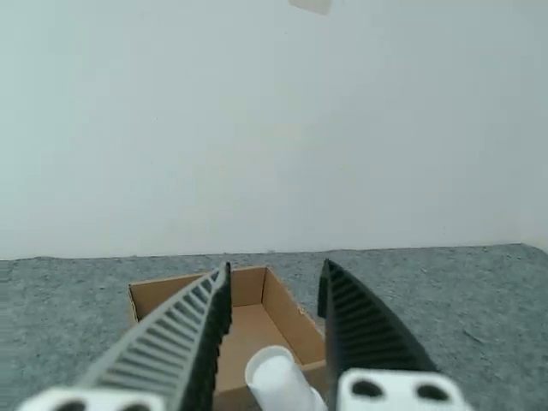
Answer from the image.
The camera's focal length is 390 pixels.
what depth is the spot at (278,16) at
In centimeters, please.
51.3 centimeters

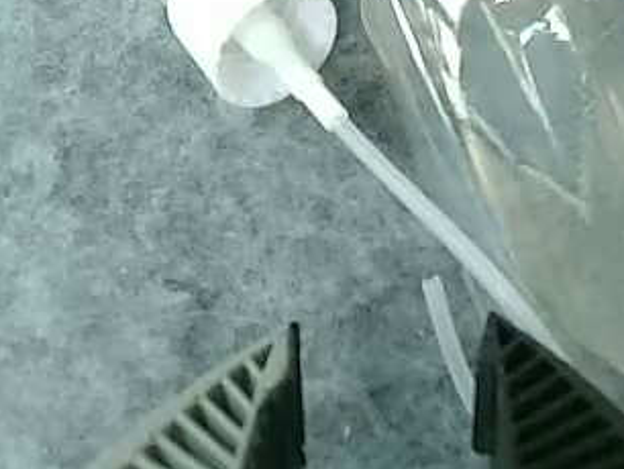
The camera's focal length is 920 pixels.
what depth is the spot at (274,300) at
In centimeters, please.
18.1 centimeters

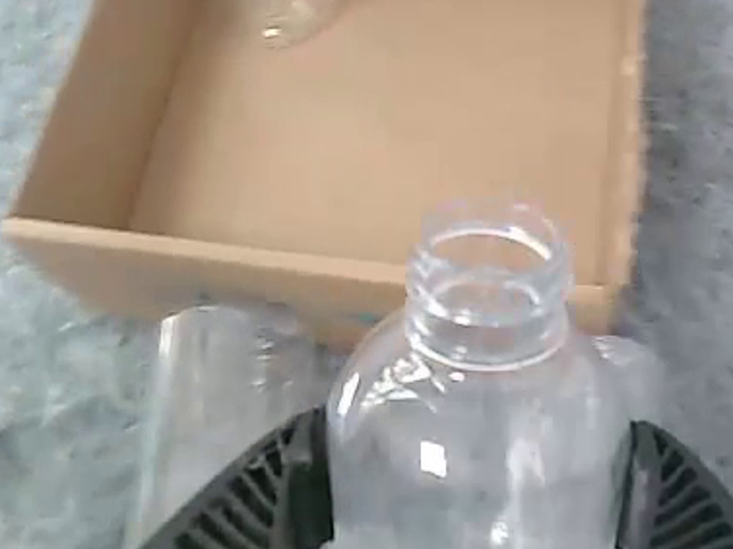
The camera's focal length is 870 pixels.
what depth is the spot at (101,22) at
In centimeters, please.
27.6 centimeters

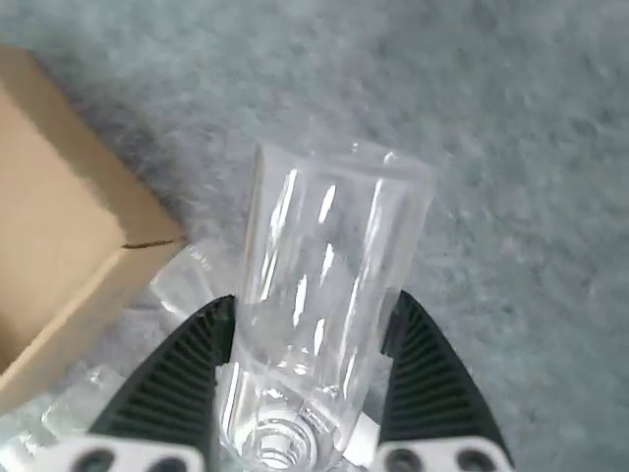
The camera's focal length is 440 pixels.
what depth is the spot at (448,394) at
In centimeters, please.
9.4 centimeters

